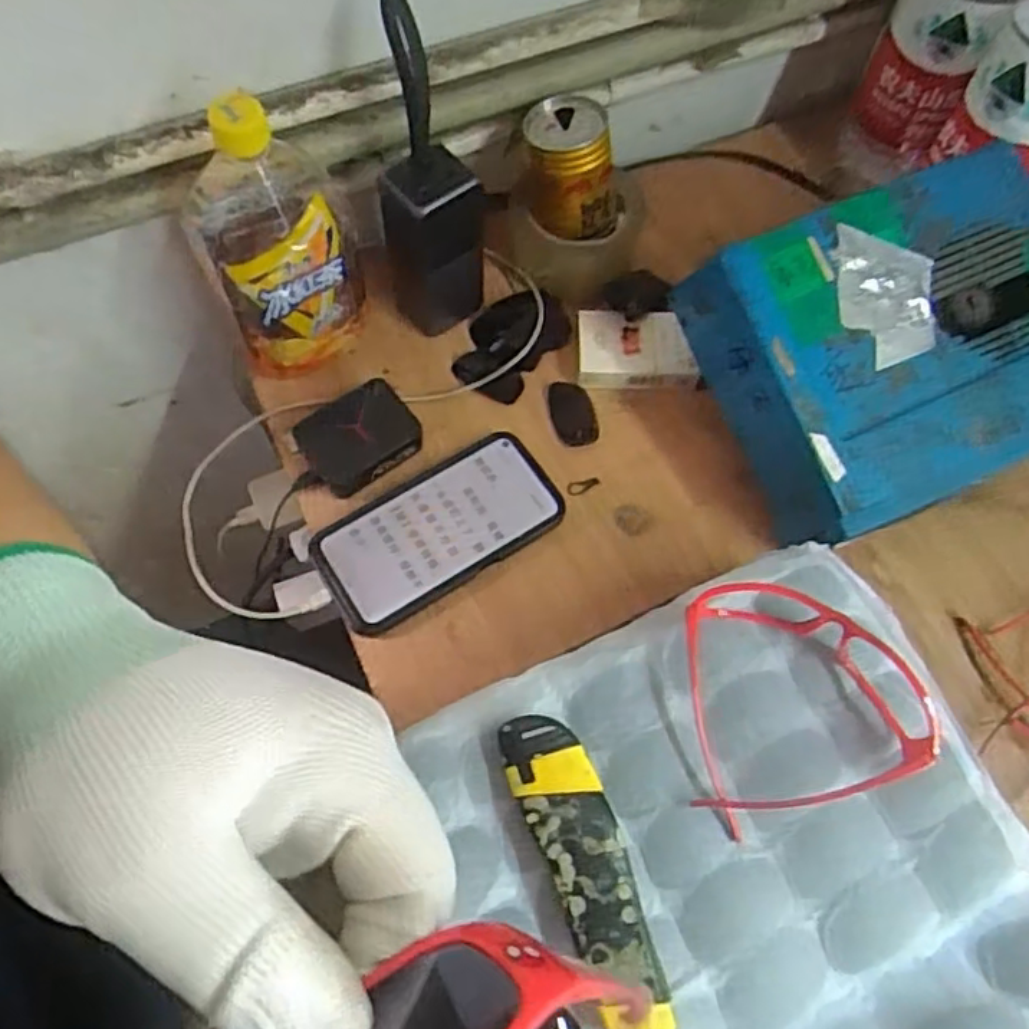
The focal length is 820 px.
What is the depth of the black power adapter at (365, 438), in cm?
56.5
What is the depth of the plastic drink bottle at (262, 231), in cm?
52.9
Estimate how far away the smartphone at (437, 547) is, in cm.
55.8
